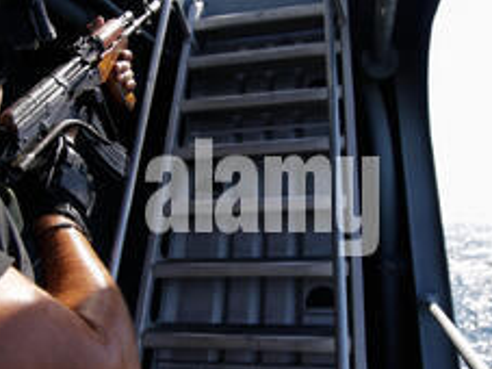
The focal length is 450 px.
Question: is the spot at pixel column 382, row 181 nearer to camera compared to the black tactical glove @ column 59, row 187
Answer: No

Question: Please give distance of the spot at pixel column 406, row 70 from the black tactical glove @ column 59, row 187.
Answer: 1.23 m

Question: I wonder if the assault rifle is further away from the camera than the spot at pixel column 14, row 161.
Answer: Yes

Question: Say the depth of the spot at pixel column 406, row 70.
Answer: 1.56 m

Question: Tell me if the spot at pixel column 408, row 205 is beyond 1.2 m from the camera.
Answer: Yes

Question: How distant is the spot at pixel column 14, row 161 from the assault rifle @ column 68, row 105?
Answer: 0.27 m

